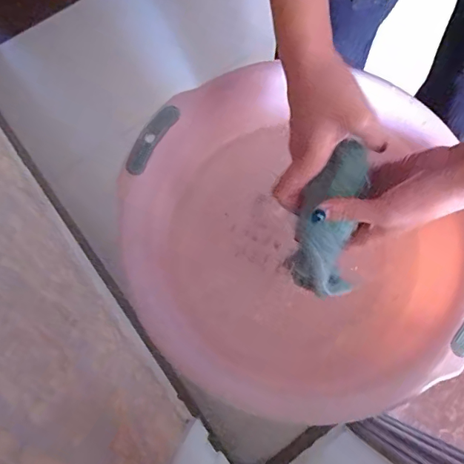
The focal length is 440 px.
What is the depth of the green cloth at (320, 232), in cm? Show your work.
Edge pixels: (344, 139), (319, 296)
Real size ~ 13.5 cm
Apparent size = sqrt((344 - 319)**2 + (296 - 139)**2) = 159 px
Depth = focal length * real size / apparent size = 440 * 13.5 / 159 = 37.4 cm
